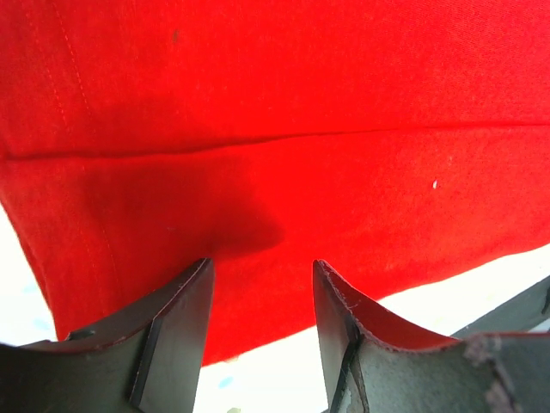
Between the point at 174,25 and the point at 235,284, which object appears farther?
the point at 235,284

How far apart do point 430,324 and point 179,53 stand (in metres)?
0.315

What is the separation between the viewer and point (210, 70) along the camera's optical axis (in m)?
0.122

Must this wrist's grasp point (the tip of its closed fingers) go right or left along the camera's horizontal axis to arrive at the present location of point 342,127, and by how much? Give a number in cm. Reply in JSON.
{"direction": "right", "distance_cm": 3.7}

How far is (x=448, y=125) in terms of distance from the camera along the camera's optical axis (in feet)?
0.617

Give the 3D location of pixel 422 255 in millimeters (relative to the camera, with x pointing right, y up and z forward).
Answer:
(95, -31, 224)

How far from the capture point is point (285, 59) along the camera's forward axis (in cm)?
13.2

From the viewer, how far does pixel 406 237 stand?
8.16 inches

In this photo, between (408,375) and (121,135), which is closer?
(408,375)

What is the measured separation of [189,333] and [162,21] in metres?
0.100

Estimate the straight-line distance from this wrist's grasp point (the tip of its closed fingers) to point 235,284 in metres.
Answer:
0.026

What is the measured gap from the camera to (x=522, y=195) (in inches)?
9.79

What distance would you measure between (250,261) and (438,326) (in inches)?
9.98

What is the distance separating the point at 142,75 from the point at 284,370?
220 millimetres

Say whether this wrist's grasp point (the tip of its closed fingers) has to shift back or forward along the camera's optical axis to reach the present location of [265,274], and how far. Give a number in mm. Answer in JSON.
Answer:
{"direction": "forward", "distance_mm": 24}

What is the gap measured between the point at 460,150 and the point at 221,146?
0.484 feet

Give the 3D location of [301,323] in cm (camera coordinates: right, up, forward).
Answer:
(1.3, -7.1, 20.6)

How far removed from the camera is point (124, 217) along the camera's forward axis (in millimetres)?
132

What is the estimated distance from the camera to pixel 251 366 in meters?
0.226

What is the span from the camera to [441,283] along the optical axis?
0.279m

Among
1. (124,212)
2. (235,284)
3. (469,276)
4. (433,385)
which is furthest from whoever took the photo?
(469,276)

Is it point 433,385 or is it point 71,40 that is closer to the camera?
point 433,385

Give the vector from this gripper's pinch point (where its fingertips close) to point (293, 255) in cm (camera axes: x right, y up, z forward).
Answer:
(1.5, 0.0, 2.8)

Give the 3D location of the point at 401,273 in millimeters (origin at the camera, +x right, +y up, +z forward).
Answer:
(80, -42, 222)

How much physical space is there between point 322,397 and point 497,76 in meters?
0.288

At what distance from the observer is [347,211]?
0.179 m

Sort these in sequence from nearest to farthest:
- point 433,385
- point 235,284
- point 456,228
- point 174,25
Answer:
point 433,385
point 174,25
point 235,284
point 456,228
